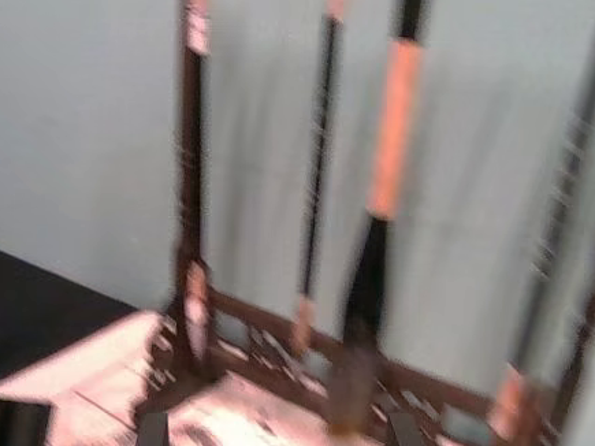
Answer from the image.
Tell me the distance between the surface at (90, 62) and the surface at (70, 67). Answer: approximately 0.031 m
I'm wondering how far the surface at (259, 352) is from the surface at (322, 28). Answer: approximately 0.236 m
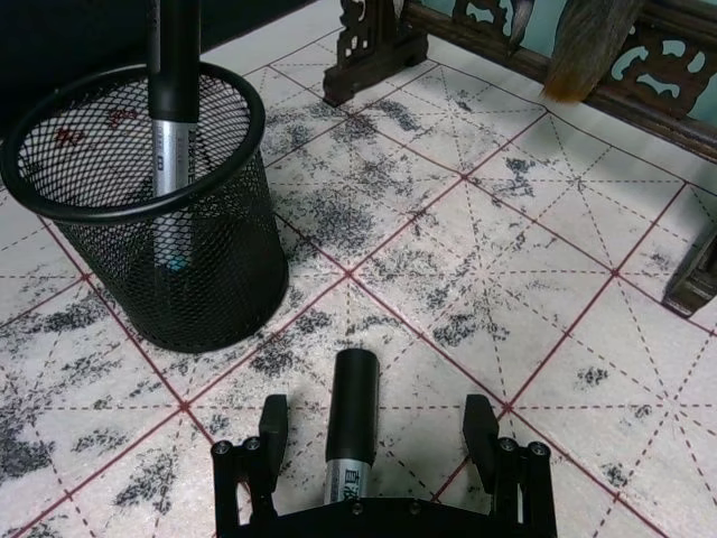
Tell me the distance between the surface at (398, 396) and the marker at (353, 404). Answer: approximately 0.027 m
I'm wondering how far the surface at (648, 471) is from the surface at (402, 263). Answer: approximately 0.138 m
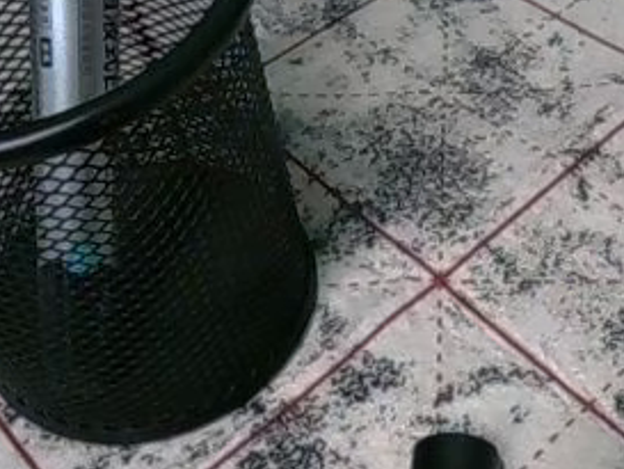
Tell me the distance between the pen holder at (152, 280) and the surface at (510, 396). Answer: approximately 0.085 m
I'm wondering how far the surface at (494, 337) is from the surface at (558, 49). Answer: approximately 0.107 m
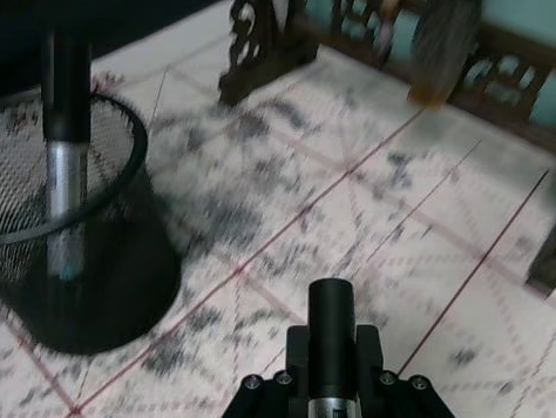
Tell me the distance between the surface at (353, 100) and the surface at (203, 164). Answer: approximately 0.129 m
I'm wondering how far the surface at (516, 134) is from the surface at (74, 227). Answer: approximately 0.225 m
